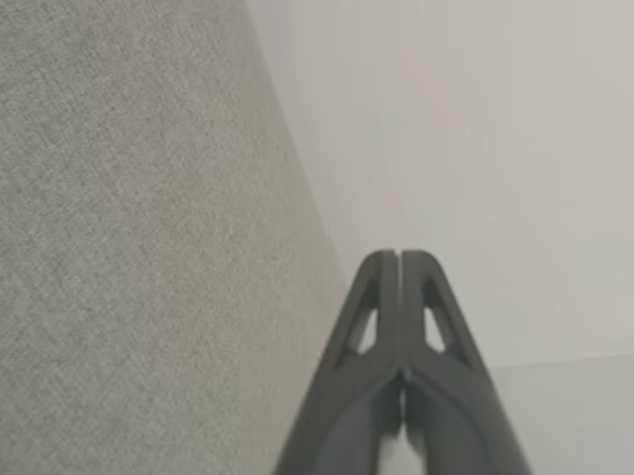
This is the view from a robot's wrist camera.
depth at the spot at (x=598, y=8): 44.2cm.
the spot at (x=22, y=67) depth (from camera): 20.4cm.
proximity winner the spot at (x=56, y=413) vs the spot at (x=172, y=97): The spot at (x=56, y=413).
